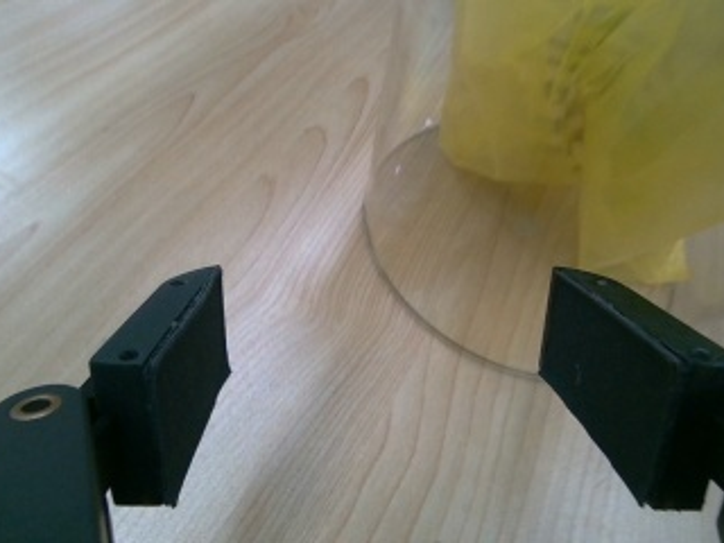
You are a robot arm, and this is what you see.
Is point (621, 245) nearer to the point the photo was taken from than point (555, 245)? yes
